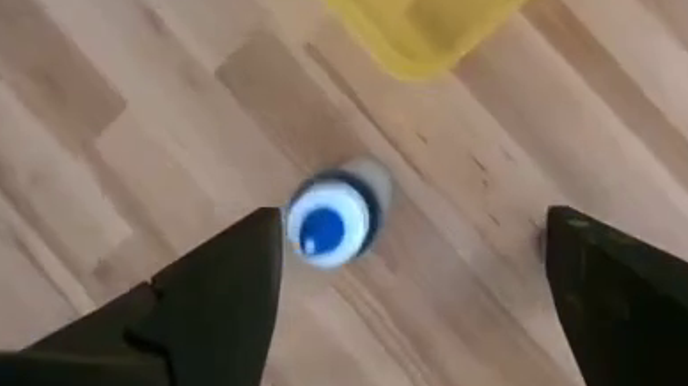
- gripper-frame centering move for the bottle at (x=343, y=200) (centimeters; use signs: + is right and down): (-1.7, 3.8)
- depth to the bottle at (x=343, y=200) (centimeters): 20.1
